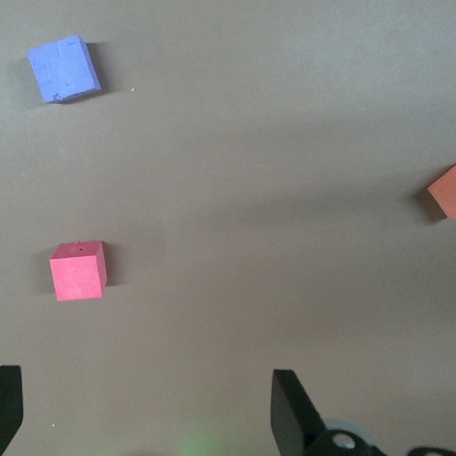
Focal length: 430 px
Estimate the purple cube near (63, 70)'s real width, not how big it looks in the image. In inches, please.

2.7 inches

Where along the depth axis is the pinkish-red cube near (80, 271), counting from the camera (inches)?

21.4 inches

